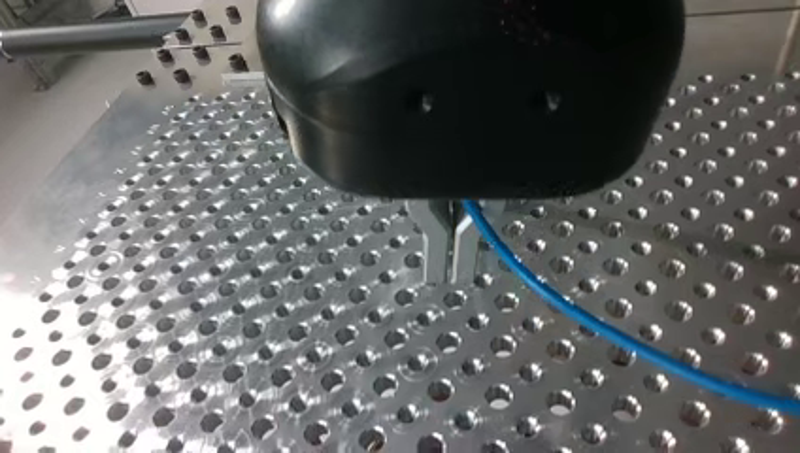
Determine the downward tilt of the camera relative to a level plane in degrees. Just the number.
44
